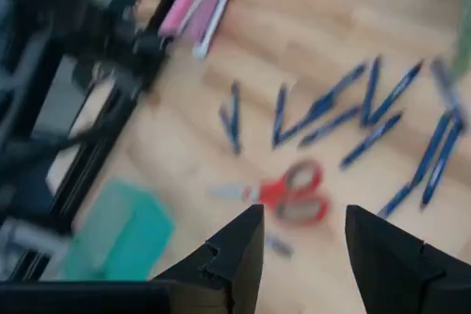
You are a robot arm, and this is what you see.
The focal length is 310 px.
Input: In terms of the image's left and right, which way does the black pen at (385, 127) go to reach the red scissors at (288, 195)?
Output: Left.
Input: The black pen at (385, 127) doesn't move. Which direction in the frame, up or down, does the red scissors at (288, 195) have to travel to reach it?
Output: Up.
